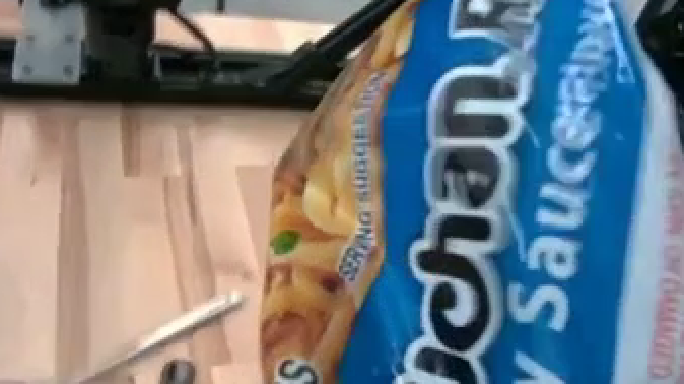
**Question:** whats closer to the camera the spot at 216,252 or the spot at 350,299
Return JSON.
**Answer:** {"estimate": "spot at 350,299"}

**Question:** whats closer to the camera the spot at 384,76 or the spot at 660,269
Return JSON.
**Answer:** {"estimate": "spot at 660,269"}

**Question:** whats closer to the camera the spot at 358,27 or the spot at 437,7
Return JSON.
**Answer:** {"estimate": "spot at 437,7"}

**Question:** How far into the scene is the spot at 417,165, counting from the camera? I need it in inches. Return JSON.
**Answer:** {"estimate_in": 2.8}

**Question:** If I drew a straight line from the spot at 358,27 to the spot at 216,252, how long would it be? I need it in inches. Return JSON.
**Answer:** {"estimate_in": 9.9}

